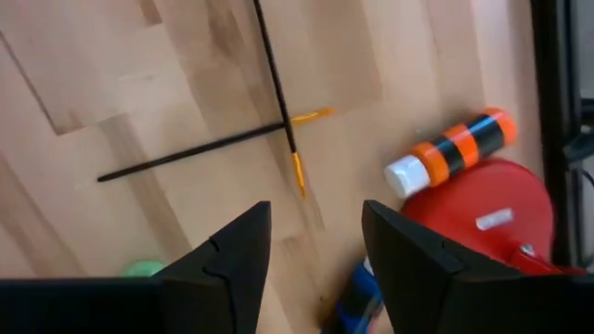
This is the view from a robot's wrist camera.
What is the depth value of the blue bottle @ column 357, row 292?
23.7 cm.

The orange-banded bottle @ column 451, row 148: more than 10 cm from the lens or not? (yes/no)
Yes.

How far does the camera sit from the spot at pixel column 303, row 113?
21.9 cm.

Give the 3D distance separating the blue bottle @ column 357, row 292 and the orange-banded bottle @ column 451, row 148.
13.1 cm.

